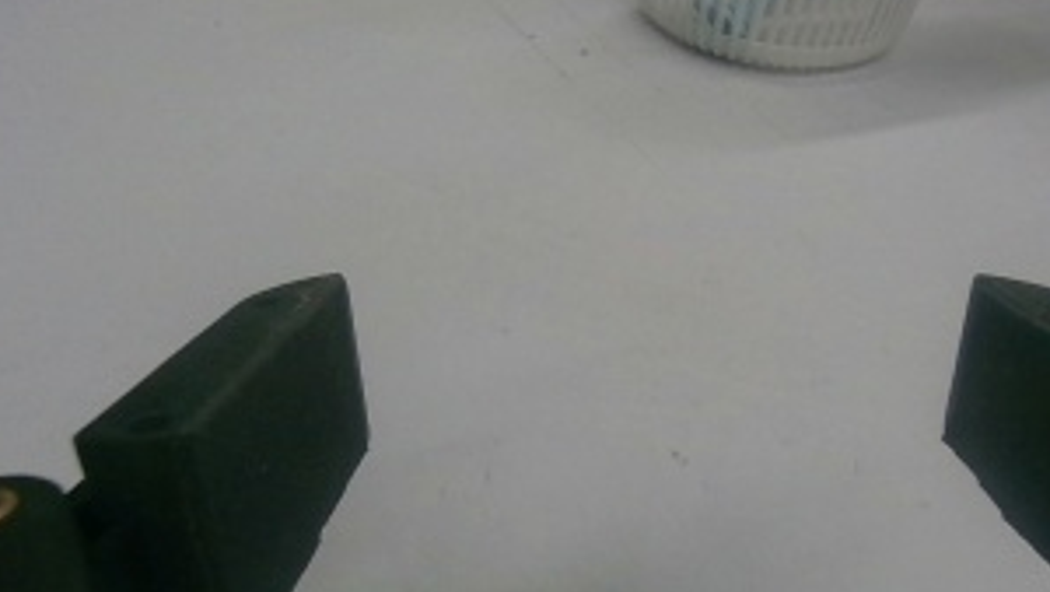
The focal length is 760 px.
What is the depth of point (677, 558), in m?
0.154
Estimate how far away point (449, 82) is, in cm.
27.3
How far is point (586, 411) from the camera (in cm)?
17.7
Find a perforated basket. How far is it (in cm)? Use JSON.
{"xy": [775, 8], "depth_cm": 29.5}
